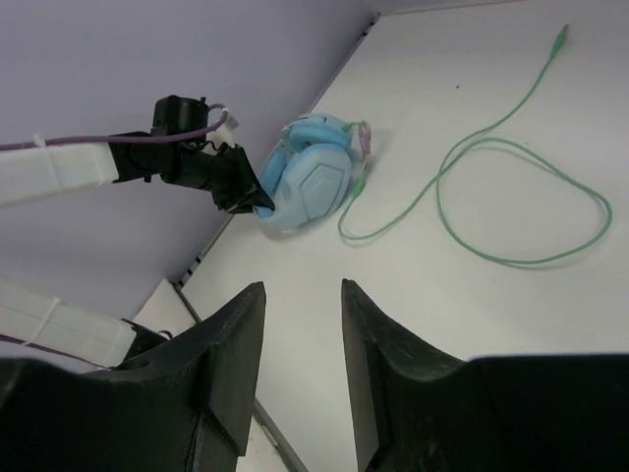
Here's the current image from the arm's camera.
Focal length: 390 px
Depth comparison of the surface at x=351, y=147 and the surface at x=296, y=84: the farther is the surface at x=296, y=84.
From the viewpoint of this photo, the surface at x=410, y=20 is 72.8 cm away.
The surface at x=122, y=175 lies at roughly 46.8 cm from the camera.
Seen from the camera, the surface at x=549, y=236 lies at a depth of 38.8 cm.
From where the picture was taken, the surface at x=318, y=424 is about 44.5 cm away.
Measured in 3D, the distance from the surface at x=122, y=175 to the surface at x=351, y=147 is 35.2 cm.
The 3D distance between the surface at x=296, y=84 and the surface at x=318, y=424 comes to 65.6 cm.
